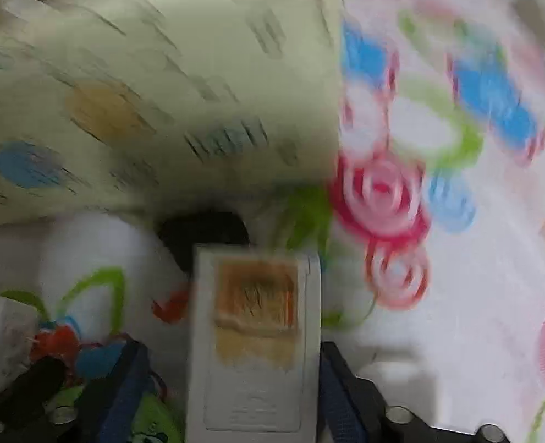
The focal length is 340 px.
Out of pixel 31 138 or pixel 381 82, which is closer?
pixel 31 138

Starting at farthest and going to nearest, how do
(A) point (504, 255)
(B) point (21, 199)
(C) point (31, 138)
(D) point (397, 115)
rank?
(D) point (397, 115), (A) point (504, 255), (B) point (21, 199), (C) point (31, 138)

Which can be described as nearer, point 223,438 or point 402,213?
point 223,438

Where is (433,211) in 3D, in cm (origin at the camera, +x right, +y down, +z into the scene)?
(7.6, -0.7, 14.8)

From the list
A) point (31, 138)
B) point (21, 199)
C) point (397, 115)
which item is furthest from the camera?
point (397, 115)

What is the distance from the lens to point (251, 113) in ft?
0.30

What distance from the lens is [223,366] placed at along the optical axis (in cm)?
9.7

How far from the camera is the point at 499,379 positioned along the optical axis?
0.12 metres

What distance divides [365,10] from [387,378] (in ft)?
0.78

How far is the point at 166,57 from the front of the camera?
0.07 m

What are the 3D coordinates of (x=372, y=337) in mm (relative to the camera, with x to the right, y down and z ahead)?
(41, 45, 126)

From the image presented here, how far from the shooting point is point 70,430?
2.27 inches

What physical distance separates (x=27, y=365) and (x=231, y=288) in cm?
10.5

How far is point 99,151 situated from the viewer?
0.10 metres

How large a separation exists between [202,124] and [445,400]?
14.0cm

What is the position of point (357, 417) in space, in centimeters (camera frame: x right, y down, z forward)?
(2.3, 4.8, 7.2)

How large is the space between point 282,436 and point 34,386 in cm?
9.4

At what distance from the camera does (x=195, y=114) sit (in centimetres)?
8.9

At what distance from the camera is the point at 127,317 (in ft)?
0.41

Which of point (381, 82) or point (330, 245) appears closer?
point (330, 245)

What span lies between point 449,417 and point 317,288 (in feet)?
0.28

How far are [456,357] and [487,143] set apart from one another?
0.12m

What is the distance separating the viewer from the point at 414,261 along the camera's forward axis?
5.46 inches
